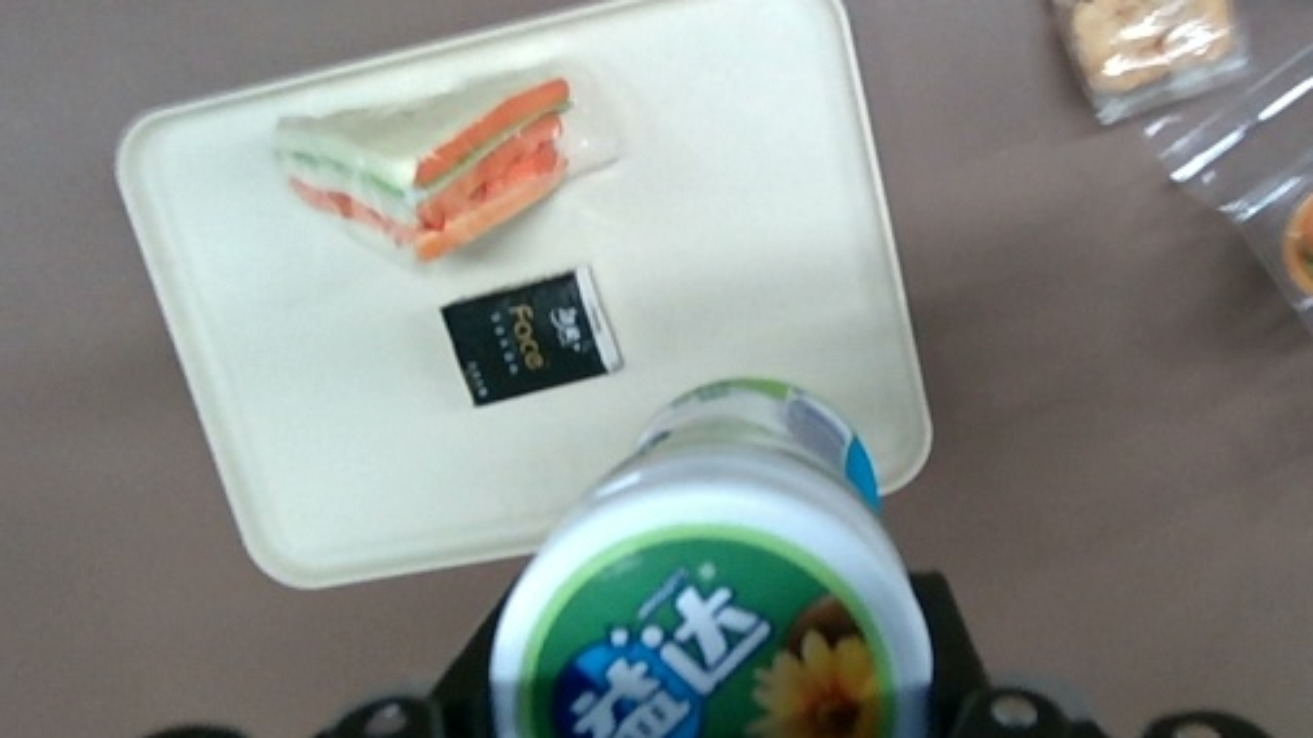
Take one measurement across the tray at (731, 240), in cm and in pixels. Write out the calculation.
Physical size ≈ 38.5 cm
Edges: (183, 363), (886, 215)
Size in pixels = √((886 − 183)² + (363 − 215)²) = 718 px
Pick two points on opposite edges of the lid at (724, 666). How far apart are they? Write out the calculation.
Physical size ≈ 5.2 cm
Edges: (492, 666), (929, 666)
Size in pixels = 929 − 492 = 437 px
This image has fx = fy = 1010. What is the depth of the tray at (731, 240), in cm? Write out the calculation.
Distance = focal length × physical size / size in pixels = 1010 × 38.5 / 718 = 54.2 cm
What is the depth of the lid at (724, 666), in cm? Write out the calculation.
Distance = focal length × physical size / size in pixels = 1010 × 5.2 / 437 = 12.0 cm
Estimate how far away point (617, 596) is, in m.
0.122
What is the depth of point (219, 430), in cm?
54.3
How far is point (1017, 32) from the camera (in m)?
0.466
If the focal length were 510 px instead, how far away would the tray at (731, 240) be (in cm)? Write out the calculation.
Distance = focal length × physical size / size in pixels = 510 × 38.5 / 718 = 27.3 cm
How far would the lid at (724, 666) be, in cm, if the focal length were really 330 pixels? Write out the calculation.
Distance = focal length × physical size / size in pixels = 330 × 5.2 / 437 = 3.9 cm
